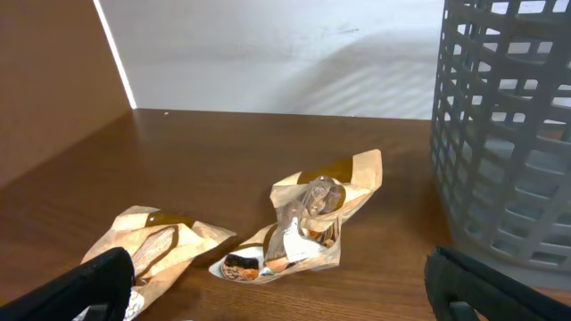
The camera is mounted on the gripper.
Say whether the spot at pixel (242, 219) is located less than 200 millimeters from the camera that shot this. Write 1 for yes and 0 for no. 0
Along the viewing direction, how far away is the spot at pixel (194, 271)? 303 millimeters
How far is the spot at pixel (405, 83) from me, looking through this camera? 558 millimeters
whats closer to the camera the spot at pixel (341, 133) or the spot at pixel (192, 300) the spot at pixel (192, 300)
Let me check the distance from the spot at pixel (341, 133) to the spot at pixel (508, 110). 366 millimeters
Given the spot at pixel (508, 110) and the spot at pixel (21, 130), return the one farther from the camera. the spot at pixel (21, 130)
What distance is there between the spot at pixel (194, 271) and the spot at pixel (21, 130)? 425 millimeters
